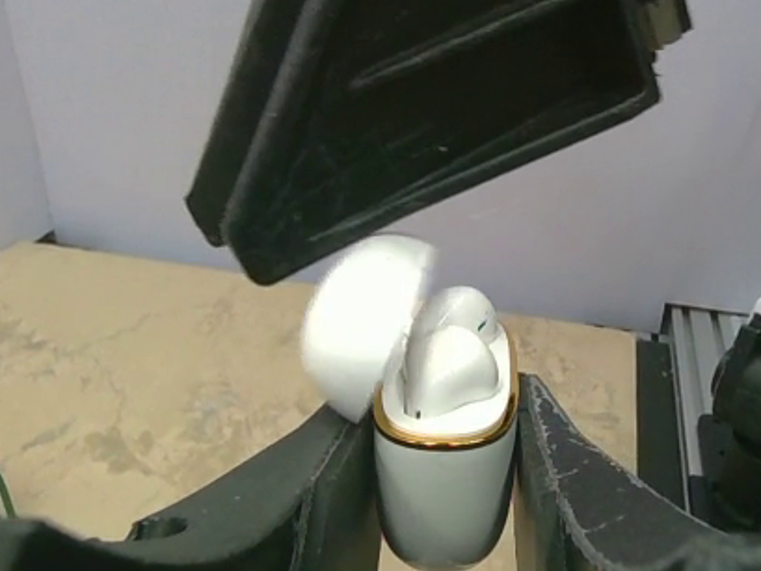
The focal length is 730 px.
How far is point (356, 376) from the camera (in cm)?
10.9
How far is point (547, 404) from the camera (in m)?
0.121
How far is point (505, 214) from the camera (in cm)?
76.6
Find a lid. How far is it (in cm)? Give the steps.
Position in the image: (363, 304)
Edge pixels: (325, 394), (395, 234)
Apparent size = √((395 − 325)² + (394 − 234)²) = 175 px
Actual size ≈ 2.9 cm
Depth = focal length × actual size / apparent size = 730 × 2.9 / 175 = 12.1 cm
